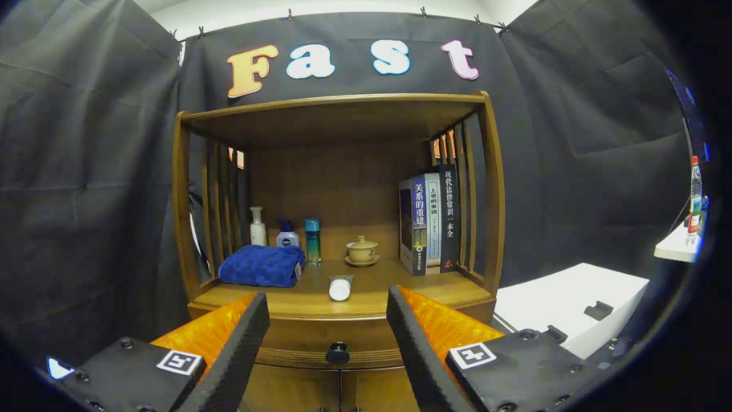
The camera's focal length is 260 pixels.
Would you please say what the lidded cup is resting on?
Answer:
The lidded cup is resting on a saucer on the wooden shelf.
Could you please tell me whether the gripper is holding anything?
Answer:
No, the gripper's jaws are open and there is nothing between them.
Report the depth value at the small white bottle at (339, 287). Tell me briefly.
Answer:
48.8 cm.
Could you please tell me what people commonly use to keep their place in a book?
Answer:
A bookmark
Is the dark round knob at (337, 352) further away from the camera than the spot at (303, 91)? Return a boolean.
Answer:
False
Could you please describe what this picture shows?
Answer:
An open gripper faces a wooden cabinet holding bottles, a blue towel, a lidded cup, a white-capped tube and some books, with letters spelling "Fast" on a dark curtain above.
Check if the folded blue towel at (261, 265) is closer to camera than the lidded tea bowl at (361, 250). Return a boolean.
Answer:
True
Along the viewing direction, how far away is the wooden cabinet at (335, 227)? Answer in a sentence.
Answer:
The wooden cabinet at (335, 227) sits about 79.5 cm away.
